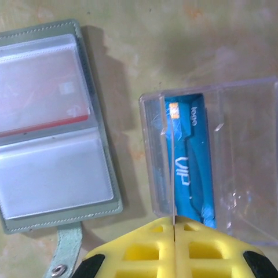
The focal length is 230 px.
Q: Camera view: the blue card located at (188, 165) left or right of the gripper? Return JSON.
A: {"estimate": "right"}
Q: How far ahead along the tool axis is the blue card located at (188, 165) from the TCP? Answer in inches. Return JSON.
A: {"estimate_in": 2.6}
